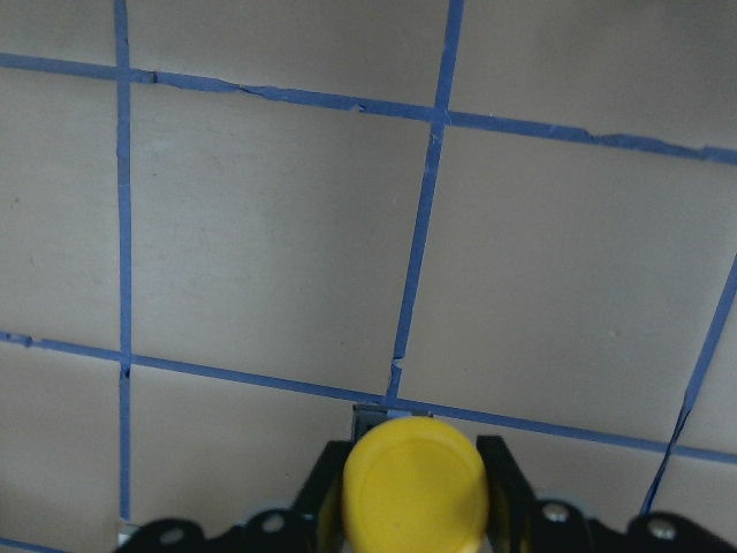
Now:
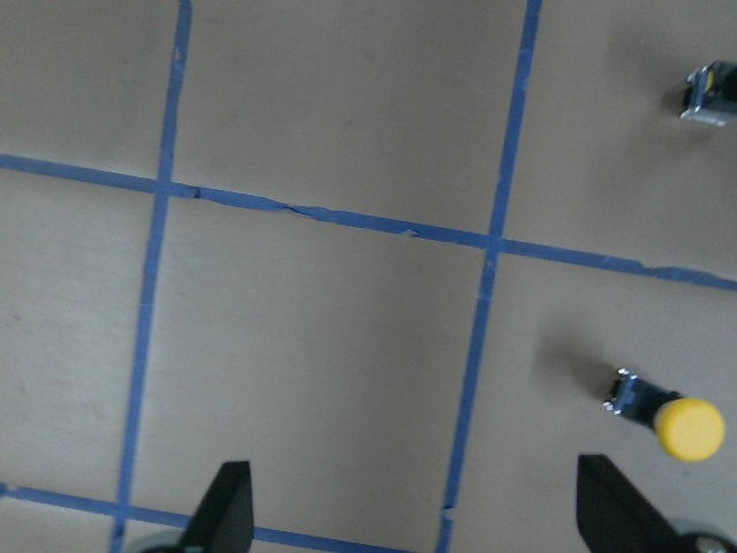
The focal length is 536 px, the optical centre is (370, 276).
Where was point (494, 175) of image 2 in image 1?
[438, 45]
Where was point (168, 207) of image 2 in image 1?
[131, 94]
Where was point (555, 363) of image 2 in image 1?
[498, 232]
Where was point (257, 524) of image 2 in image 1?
[235, 369]
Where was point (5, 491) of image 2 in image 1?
[31, 342]
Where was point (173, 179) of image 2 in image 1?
[131, 65]
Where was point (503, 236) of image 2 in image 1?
[449, 108]
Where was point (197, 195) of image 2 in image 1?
[155, 80]
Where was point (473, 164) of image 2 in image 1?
[417, 34]
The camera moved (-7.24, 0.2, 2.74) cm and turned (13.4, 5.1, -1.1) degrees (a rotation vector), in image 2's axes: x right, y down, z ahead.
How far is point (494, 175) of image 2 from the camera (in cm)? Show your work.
Same point in image 1: (438, 45)
Lens distortion: small
Corrected for the turn = (438, 45) rotated by (-13.4, -5.1, 1.1) degrees = (390, 184)
Parallax in x = 390 − 494 = -104 px
Pixels from centre = 390 − 370 = 20 px
Depth = (focal length × move right − pixels from centre × move ahead) / parallax = (536 × (-7.24) − 20 × 2.74) / (-104) = (-3880.64 − 54.8) / (-104) = -3935.44 / (-104) = 37.8 cm
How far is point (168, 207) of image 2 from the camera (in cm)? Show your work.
Same point in image 1: (131, 94)
Lens distortion: small
Corrected for the turn = (131, 94) rotated by (-13.4, -5.1, 1.1) degrees = (88, 216)
Parallax in x = 88 − 168 = -80 px
Pixels from centre = 88 − 370 = -282 px
Depth = (focal length × move right − pixels from centre × move ahead) / parallax = (536 × (-7.24) − (-282) × 2.74) / (-80) = (-3880.64 − (-772.68)) / (-80) = -3107.96 / (-80) = 38.8 cm
